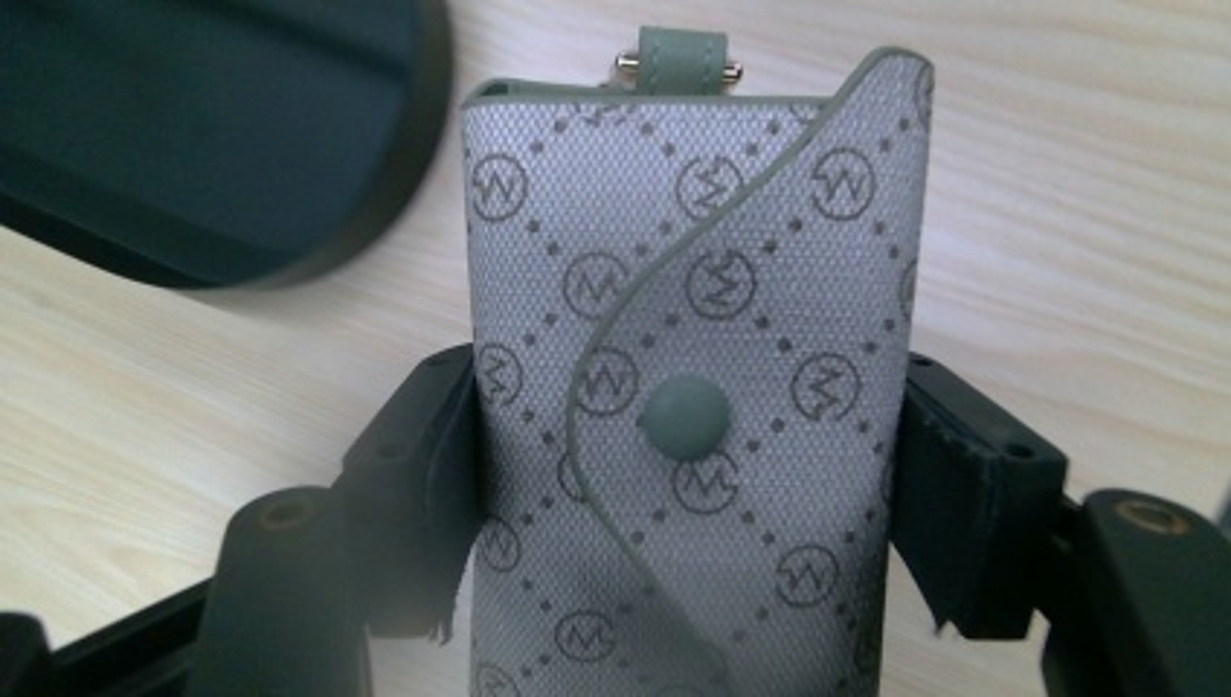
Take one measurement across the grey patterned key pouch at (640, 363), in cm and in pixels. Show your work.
True size ≈ 5.3 cm
Opposite edges: (477, 363), (904, 363)
Size in pixels = 904 - 477 = 427 px
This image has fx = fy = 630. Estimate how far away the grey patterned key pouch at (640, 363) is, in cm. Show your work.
Distance from the camera = focal length * true size / size in pixels = 630 * 5.3 / 427 = 7.8 cm
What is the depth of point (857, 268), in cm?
7.2
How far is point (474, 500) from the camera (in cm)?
8.3
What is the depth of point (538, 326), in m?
0.076
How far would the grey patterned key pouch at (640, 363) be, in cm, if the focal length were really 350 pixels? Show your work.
Distance from the camera = focal length * true size / size in pixels = 350 * 5.3 / 427 = 4.3 cm
